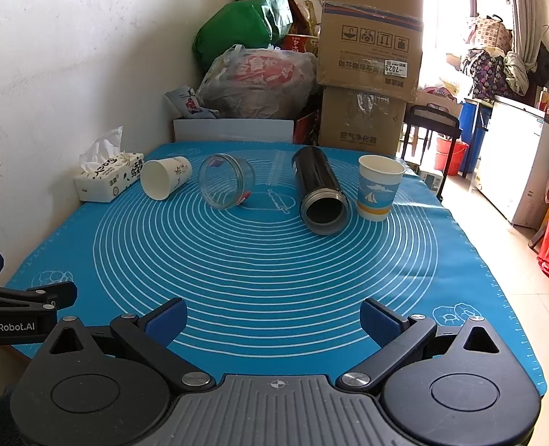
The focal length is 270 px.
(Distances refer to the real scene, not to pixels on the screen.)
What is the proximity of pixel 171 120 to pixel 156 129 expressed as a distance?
0.318ft

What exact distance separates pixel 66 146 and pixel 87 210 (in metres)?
0.126

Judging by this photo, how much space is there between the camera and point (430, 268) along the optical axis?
293 mm

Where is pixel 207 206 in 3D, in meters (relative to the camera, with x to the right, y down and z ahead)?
(-0.102, -0.025, 0.405)

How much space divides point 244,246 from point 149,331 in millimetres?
236

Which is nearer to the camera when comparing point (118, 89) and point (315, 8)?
point (118, 89)

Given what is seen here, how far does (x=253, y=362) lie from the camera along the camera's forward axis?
194 mm

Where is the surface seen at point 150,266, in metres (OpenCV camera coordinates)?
(-0.143, 0.048, 0.285)

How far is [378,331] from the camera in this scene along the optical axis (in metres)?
0.105

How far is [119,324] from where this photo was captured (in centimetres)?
7.8

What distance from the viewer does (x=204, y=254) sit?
306mm

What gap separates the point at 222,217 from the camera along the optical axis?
1.245ft

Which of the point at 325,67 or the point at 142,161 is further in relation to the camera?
the point at 325,67

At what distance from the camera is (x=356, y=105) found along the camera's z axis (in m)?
0.675

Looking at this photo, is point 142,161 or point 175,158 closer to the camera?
point 175,158

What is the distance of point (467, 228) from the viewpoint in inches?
52.38

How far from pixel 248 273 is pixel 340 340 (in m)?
0.120

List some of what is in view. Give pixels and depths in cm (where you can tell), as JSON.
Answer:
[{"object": "tissue box", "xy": [110, 178], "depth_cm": 40.2}, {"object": "blue-and-white paper cup", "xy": [379, 187], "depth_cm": 34.7}, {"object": "floor", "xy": [514, 259]}, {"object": "clear glass cup", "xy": [227, 181]}, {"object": "black flask", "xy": [320, 190], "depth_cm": 32.2}, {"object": "blue mat", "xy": [260, 266], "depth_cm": 29.2}]
